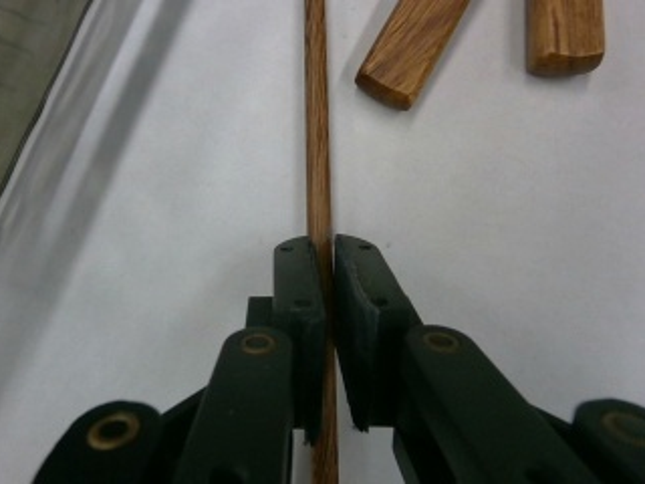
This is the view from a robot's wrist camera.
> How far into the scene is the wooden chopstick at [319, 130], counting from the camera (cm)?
11.5
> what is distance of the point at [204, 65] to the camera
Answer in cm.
11.7
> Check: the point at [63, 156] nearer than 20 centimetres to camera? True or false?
true
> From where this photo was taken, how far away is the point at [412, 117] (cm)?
11.8
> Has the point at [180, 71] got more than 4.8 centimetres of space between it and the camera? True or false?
true
